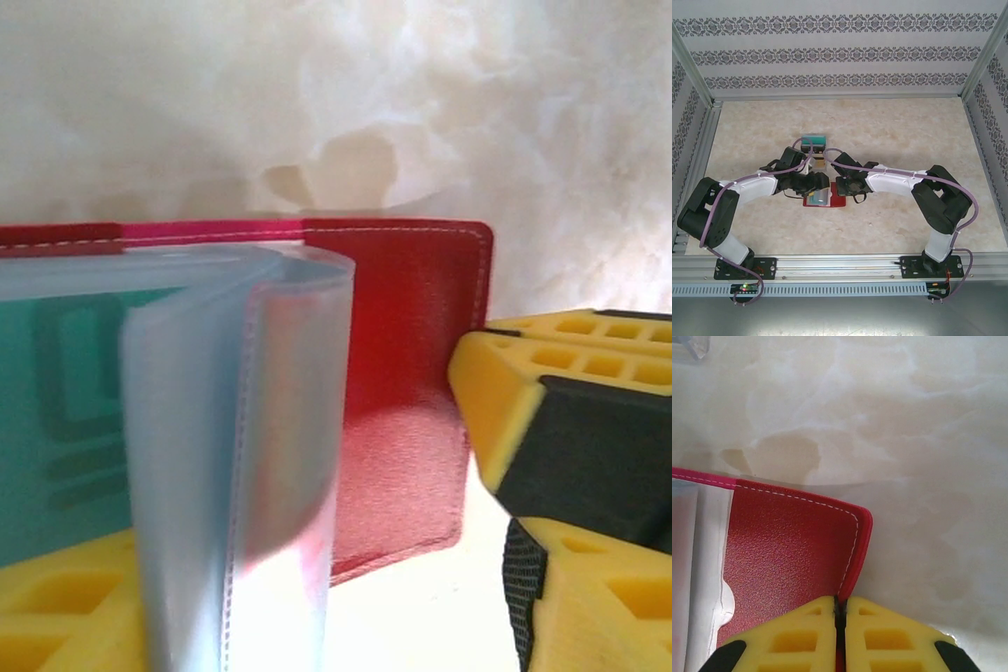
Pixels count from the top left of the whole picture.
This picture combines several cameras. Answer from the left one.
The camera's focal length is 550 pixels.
What's the end-effector-frame vertical offset between the gripper's line and the teal card @ (20, 421)?
=> 2.2 centimeters up
Relative to my gripper, is the teal card @ (20, 421) on the left or the right?
=> Left
If I'm looking through this camera, how far away is the teal card @ (20, 421)?
=> 8.7 centimeters
